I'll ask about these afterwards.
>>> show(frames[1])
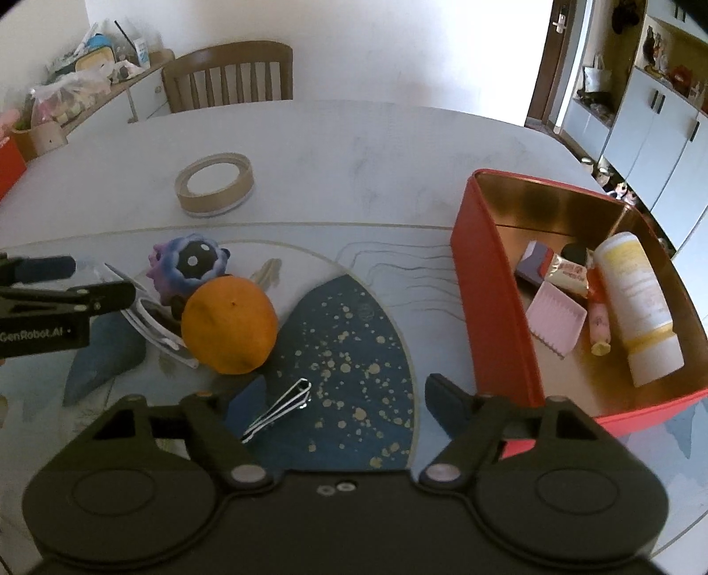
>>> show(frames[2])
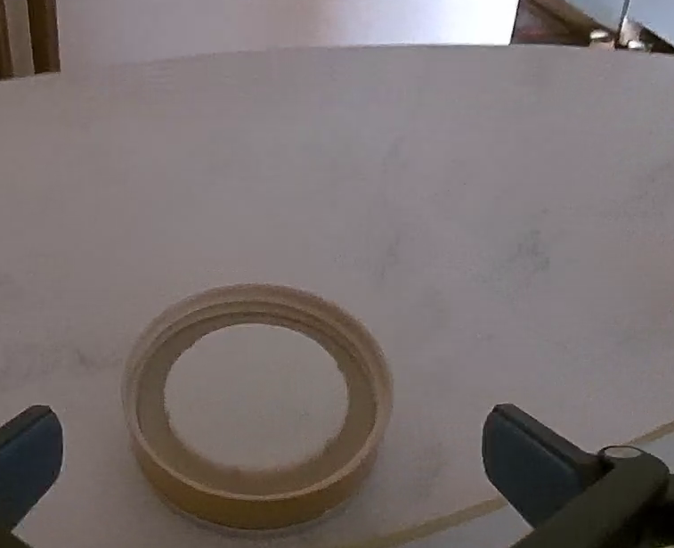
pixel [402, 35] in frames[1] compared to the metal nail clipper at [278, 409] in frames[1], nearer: metal nail clipper at [278, 409] in frames[1]
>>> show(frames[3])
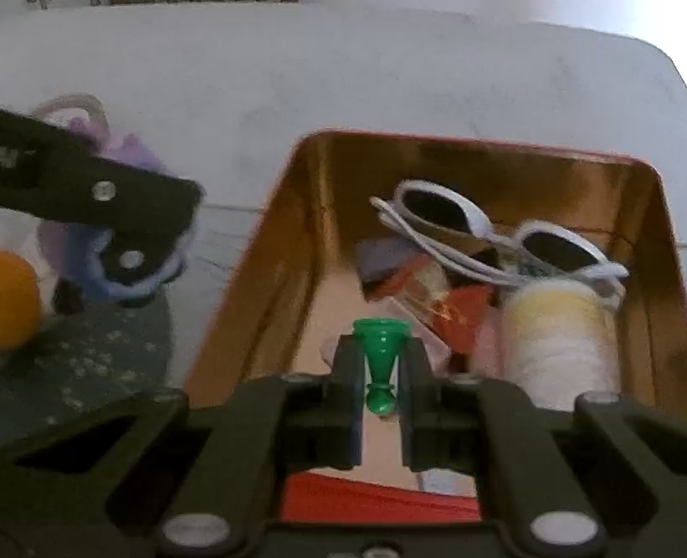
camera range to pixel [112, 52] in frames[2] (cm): 95.8
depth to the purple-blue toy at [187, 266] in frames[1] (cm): 17.7
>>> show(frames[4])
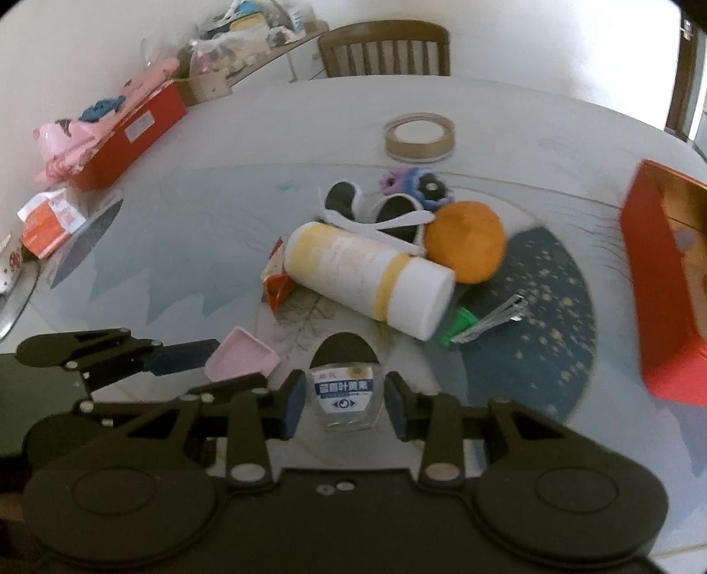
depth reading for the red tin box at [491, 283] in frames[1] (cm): 16.9
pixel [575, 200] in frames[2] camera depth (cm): 30.7
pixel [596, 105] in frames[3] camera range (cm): 41.3
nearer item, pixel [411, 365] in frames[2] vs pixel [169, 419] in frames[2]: pixel [169, 419] in frames[2]
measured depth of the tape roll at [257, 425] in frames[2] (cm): 17.8
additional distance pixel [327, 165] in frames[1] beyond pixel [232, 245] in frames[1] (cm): 6.7
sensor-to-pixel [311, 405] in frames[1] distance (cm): 17.5
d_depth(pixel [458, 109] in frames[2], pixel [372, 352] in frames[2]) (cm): 16.2
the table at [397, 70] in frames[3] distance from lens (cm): 46.2
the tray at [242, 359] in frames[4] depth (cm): 21.0
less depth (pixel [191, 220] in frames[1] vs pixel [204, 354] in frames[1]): pixel [204, 354] in frames[1]
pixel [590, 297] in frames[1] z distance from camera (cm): 19.0
